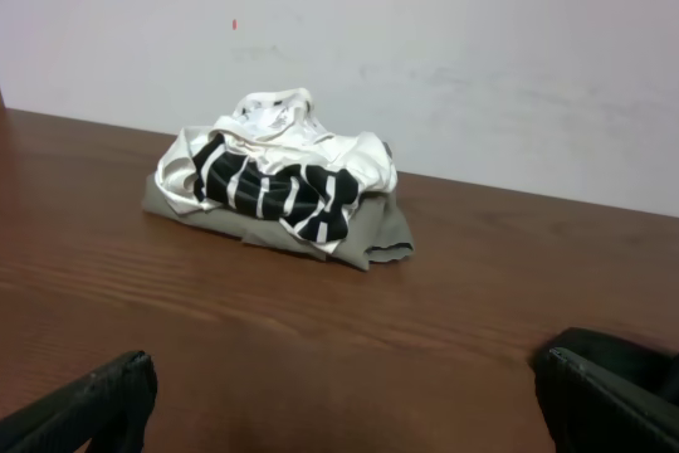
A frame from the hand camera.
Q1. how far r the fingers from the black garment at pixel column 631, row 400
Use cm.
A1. 5.6

